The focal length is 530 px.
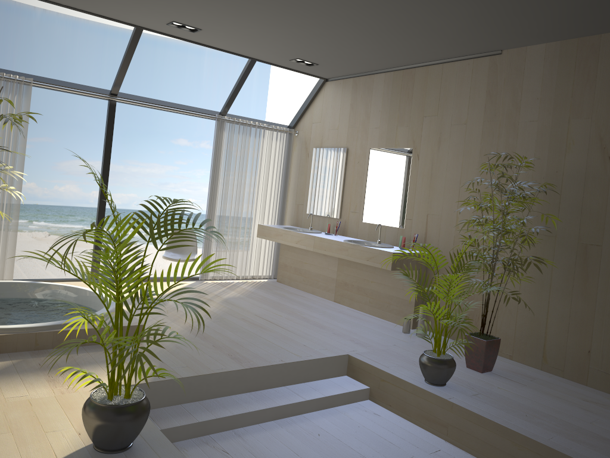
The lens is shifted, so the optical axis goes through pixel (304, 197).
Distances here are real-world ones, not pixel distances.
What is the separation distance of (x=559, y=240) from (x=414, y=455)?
7.16ft

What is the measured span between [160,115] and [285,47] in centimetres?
1156

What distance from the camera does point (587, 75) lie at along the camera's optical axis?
4.25 metres

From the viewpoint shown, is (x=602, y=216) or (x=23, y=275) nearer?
(x=602, y=216)

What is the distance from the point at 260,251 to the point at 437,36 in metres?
3.68

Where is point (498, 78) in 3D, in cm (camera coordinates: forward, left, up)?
(489, -179, 110)

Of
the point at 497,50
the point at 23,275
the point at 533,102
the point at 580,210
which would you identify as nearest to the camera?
the point at 580,210

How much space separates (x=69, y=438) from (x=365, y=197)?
4265 mm

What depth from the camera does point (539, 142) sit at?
453cm

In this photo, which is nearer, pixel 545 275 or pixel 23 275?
pixel 545 275

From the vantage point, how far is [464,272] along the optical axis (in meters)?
3.80

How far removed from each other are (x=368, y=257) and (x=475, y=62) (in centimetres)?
217

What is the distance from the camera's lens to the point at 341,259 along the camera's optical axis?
620cm

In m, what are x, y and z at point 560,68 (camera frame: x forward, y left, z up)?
(4.43, -2.15, 1.08)

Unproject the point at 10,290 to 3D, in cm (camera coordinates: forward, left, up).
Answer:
(482, 269, -85)

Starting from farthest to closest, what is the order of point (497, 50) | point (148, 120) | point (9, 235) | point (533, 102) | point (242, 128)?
1. point (148, 120)
2. point (242, 128)
3. point (9, 235)
4. point (497, 50)
5. point (533, 102)

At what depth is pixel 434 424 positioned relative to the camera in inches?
139

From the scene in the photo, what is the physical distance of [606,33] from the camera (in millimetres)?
4156

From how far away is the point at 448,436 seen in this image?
11.3 feet

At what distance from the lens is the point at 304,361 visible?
3962mm

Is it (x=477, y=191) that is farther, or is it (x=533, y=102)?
(x=477, y=191)

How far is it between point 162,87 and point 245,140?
1047cm

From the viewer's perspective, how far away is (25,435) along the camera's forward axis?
2.45 m
